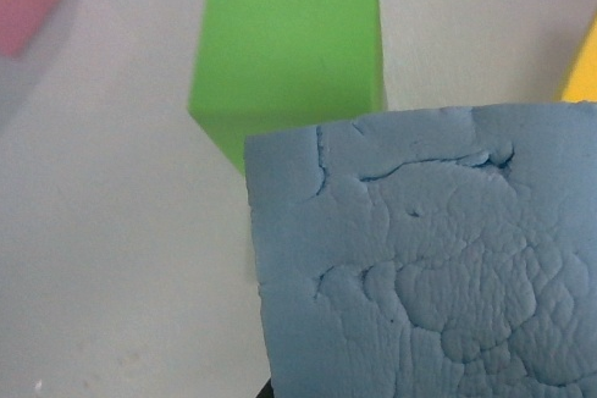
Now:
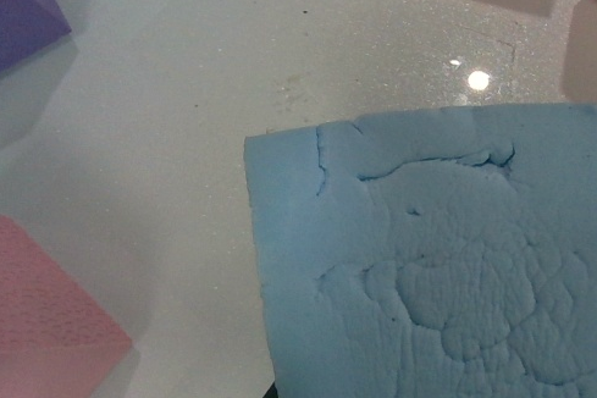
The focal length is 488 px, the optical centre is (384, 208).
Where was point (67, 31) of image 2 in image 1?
out of view
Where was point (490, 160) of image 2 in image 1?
moved
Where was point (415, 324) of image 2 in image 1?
moved
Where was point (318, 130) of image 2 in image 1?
moved
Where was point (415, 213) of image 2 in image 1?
moved
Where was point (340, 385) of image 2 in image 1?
moved
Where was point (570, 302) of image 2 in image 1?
moved
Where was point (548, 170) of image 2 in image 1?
moved
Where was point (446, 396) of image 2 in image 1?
moved
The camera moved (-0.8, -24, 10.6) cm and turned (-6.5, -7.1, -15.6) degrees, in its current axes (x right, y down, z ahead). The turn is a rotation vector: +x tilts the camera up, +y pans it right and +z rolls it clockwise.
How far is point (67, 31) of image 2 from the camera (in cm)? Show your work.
Same point in image 1: out of view, so can't triangulate
Depth by eye ≈ 17.4 cm
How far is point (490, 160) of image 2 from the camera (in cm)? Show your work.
Same point in image 1: it moved, so can't triangulate
Depth by eye ≈ 6.7 cm
